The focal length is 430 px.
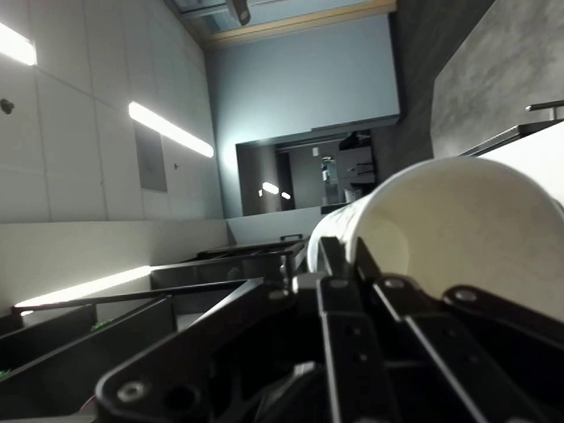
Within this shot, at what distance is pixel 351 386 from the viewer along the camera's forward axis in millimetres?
78

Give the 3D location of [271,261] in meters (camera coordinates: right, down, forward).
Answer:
(-0.061, 0.286, 2.477)

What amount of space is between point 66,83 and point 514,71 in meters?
2.58

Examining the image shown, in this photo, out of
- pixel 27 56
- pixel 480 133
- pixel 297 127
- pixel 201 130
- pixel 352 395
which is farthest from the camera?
pixel 297 127

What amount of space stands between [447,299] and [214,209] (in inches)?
172.28

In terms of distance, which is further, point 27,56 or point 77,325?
point 27,56

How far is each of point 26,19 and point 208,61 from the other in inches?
115.19

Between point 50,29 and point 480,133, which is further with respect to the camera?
point 480,133

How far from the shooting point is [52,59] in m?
2.31

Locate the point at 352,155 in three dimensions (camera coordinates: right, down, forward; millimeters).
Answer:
(965, -777, 6019)

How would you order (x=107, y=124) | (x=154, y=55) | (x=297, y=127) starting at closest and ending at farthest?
(x=107, y=124), (x=154, y=55), (x=297, y=127)

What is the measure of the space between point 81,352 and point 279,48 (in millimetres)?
4664

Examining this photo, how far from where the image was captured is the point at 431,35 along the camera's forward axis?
12.691 ft

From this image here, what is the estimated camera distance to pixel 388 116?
4983mm

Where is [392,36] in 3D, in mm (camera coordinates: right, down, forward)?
(1260, -2010, 5031)

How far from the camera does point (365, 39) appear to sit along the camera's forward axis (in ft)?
16.15

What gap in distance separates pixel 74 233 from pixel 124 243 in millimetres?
424

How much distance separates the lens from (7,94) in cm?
196.4

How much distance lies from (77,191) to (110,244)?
0.35m

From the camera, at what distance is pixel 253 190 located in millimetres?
5298

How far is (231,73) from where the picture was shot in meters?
4.96

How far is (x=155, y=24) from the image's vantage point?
12.149 feet
